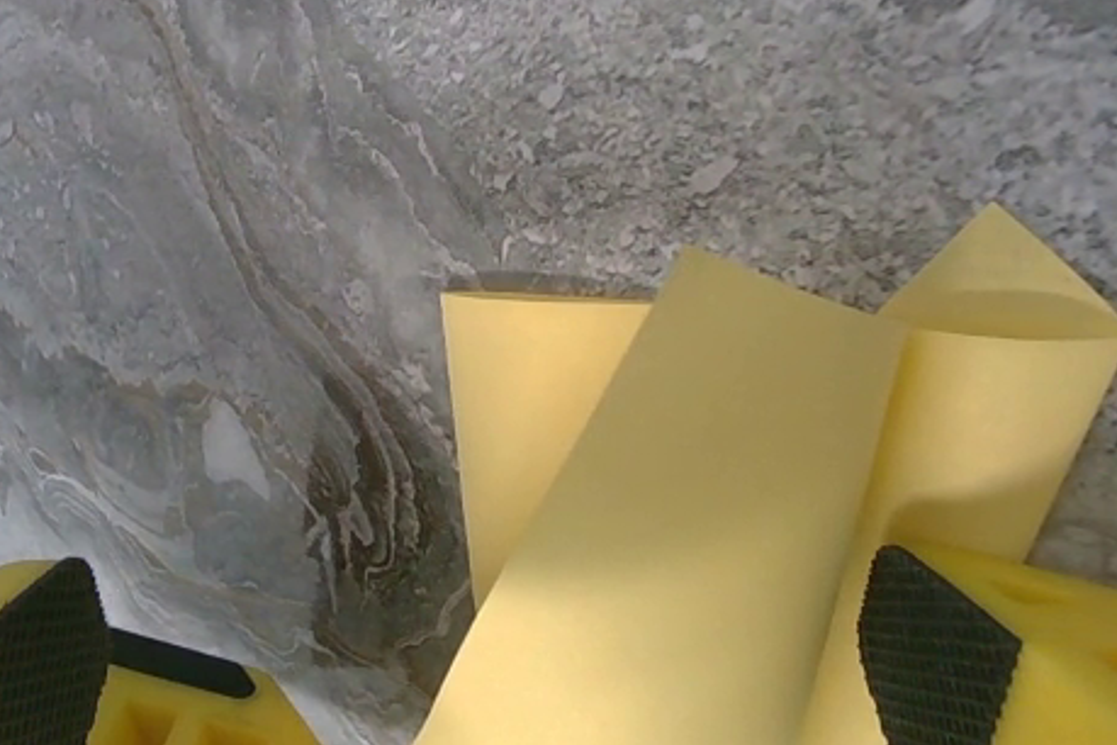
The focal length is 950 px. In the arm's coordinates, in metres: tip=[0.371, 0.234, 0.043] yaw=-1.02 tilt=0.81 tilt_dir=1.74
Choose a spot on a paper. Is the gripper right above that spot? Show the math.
Paper: pixel (633, 678)
Spot straight below the gripper: (562, 554)
Offset right in the image ≈ 0.006 m
Offset up in the image ≈ -0.015 m
Image right, in the arm's axes = (cos(yaw), sin(yaw)) = (cos(-1.02), sin(-1.02)) = (0.523, -0.852)
Image up, in the arm's axes = (-sin(yaw), cos(yaw)) = (0.852, 0.523)
Move = offset right × image right + offset up × image up = 0.006 × (0.523, -0.852) + (-0.015) × (0.852, 0.523) = (-0.010, -0.013) m
Target = tip + move = (0.371, 0.234) + (-0.010, -0.013) = (0.361, 0.221) m
Distance to move = √((-0.010)² + (-0.013)²) = 0.016 m
Lined up (within 0.02 m)? 0.016 < 0.02, so yes
